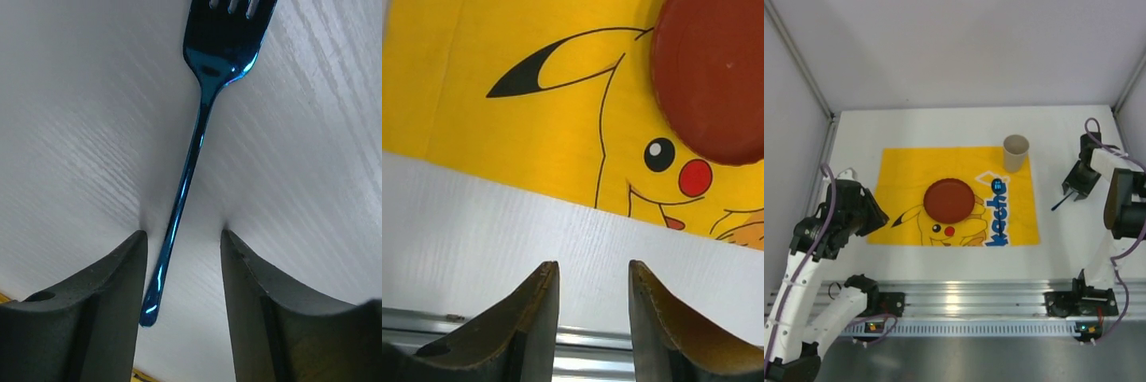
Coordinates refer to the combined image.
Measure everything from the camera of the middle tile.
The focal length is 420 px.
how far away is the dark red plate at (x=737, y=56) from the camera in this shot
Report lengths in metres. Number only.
0.364
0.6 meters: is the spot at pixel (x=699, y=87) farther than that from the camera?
No.
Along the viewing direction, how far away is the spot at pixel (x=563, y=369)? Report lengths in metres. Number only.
0.371
